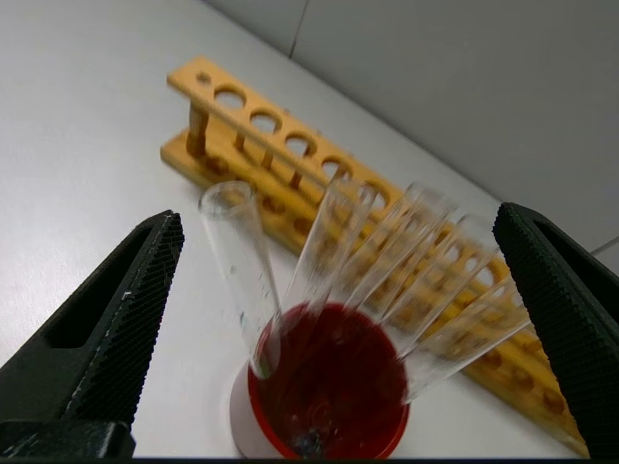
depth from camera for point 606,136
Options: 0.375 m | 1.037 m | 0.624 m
0.375 m
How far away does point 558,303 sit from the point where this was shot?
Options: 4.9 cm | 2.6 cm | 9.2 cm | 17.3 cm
9.2 cm
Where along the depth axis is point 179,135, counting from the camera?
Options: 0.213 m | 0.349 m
0.349 m
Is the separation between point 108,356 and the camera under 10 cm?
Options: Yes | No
Yes
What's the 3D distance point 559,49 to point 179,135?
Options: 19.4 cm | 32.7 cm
32.7 cm
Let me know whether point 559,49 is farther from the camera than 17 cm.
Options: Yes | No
Yes
